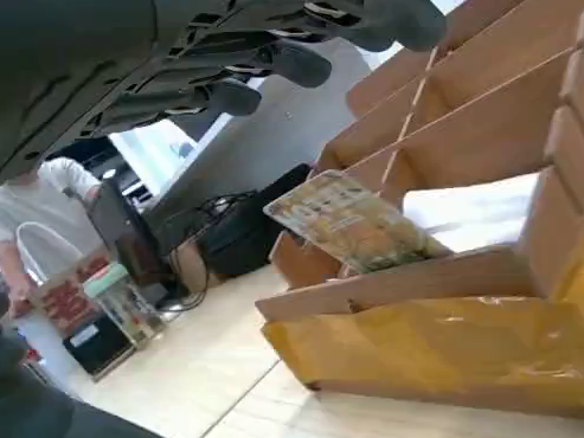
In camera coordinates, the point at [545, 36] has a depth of 231 mm.
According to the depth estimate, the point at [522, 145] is 210 mm from the camera.
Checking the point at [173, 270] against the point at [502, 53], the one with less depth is the point at [502, 53].
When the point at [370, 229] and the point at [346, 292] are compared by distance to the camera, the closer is the point at [370, 229].
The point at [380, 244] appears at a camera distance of 181 mm.
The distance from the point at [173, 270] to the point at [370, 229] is 1163 mm.
